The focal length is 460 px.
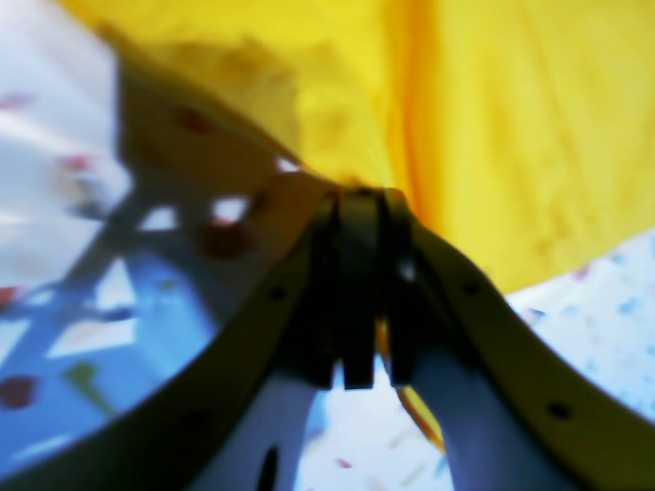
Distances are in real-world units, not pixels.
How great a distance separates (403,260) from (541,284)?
0.134 meters

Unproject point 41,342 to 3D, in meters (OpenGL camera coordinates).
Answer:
(-0.073, -0.025, -0.128)

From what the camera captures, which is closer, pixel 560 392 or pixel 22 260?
pixel 560 392

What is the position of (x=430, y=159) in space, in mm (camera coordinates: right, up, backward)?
(37, 30, -159)

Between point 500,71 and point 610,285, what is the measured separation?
4.99 inches

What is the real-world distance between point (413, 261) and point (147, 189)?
0.078 metres

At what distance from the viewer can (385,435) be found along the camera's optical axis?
183 millimetres

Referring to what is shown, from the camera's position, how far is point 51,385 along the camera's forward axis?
5.17 inches

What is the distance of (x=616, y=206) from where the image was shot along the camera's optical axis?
20.3 cm

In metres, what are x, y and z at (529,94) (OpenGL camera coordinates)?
(0.078, 0.058, -0.170)

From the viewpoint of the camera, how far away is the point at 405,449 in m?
0.189

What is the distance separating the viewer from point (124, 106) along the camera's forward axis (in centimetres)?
12.3

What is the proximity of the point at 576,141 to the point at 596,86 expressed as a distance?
0.081ft

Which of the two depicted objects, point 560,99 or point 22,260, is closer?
point 22,260

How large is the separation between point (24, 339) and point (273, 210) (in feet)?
0.237

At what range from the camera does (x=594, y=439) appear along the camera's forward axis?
52 millimetres

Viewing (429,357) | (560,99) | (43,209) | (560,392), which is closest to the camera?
(560,392)

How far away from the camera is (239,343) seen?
7.2 centimetres

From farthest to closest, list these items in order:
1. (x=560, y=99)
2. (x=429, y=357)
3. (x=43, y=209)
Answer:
1. (x=560, y=99)
2. (x=43, y=209)
3. (x=429, y=357)

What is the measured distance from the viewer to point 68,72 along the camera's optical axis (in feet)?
0.381

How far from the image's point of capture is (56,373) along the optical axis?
131 mm

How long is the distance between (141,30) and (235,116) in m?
0.030
